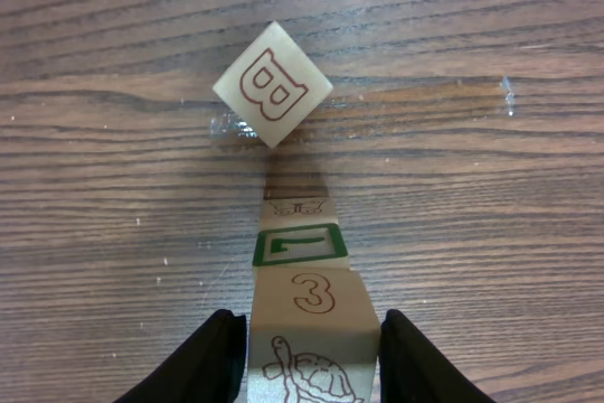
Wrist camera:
If you convert top-origin pixel y to y-up coordinates using y' = height - y, which has the smaller y', the turtle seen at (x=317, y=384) or the cream lettered wooden cube seen at (x=272, y=85)?

the turtle

Turn the image upside down: which of the turtle or the cream lettered wooden cube seen at (x=272, y=85) would now appear lower?

the cream lettered wooden cube

